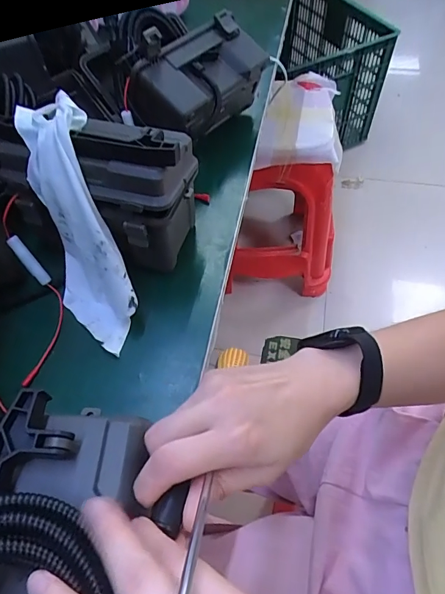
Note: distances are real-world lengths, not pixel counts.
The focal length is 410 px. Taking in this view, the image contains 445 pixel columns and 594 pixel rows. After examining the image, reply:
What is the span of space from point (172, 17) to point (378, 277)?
4.235ft

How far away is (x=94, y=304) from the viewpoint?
0.43 m

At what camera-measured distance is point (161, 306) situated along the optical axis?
0.44 meters

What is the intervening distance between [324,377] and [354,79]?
1.33 m

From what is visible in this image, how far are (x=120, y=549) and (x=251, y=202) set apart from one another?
1196 mm

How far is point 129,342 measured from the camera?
408 millimetres

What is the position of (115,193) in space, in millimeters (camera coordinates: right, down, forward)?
(-96, -92, 370)

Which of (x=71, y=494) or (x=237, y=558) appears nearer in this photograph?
(x=71, y=494)

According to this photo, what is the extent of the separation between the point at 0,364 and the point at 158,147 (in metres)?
0.26

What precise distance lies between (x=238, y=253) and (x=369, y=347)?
0.81 m

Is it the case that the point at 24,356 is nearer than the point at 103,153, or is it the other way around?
the point at 103,153

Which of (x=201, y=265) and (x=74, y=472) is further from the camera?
(x=201, y=265)

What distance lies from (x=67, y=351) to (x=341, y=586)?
356 millimetres

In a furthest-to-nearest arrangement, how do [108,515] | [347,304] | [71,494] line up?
1. [347,304]
2. [71,494]
3. [108,515]

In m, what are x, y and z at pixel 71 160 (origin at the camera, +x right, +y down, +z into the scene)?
(-0.130, -0.118, 0.356)

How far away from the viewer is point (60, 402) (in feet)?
1.25

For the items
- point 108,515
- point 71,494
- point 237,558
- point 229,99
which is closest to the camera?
point 108,515

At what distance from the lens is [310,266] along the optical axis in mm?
1148

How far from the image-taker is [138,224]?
0.38 meters

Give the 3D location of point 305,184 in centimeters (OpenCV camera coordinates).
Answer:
(18.7, -25.3, 92.9)

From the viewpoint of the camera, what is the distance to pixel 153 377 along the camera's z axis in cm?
39.2

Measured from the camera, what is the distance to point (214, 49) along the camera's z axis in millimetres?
507

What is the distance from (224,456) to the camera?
0.23 meters
